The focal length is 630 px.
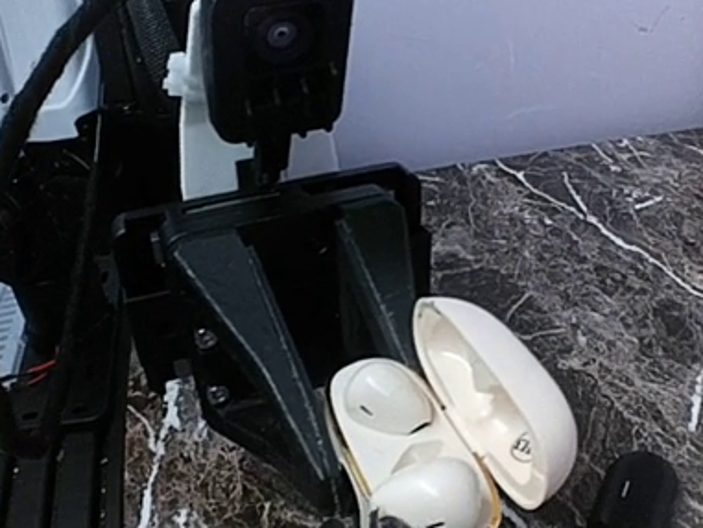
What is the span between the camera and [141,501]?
315 millimetres

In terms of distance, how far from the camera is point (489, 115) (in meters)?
0.661

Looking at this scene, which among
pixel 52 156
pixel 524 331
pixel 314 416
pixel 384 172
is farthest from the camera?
pixel 524 331

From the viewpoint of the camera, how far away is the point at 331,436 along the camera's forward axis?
0.132 meters

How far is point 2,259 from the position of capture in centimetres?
34.7

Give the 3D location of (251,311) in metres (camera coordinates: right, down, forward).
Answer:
(-0.024, 0.012, 0.154)

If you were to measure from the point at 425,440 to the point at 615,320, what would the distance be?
34.1 cm

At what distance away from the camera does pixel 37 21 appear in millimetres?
242

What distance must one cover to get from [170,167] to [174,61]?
0.114 m

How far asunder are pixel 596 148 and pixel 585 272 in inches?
9.34

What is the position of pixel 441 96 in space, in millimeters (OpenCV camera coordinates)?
(94, -173, 636)

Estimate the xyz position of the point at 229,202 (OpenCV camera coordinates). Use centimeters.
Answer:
(-3.7, -1.8, 18.8)

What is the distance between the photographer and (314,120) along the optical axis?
0.164 metres

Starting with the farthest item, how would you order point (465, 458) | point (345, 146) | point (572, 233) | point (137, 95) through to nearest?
point (345, 146), point (572, 233), point (137, 95), point (465, 458)

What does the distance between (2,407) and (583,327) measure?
36.9 centimetres

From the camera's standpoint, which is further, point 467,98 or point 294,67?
point 467,98

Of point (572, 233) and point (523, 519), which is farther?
point (572, 233)

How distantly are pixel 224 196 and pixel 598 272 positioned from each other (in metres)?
0.350

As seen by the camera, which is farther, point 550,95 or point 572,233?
point 550,95

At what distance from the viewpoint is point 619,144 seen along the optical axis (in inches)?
25.16

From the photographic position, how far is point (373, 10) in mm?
569

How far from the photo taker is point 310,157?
205 millimetres

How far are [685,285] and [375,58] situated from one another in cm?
35.7
